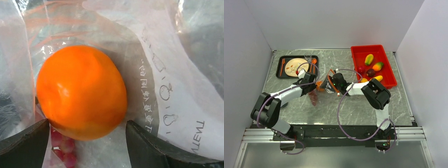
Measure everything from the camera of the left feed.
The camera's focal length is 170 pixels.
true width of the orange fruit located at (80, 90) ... 7.0cm.
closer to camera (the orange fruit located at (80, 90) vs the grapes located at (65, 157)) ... The orange fruit.
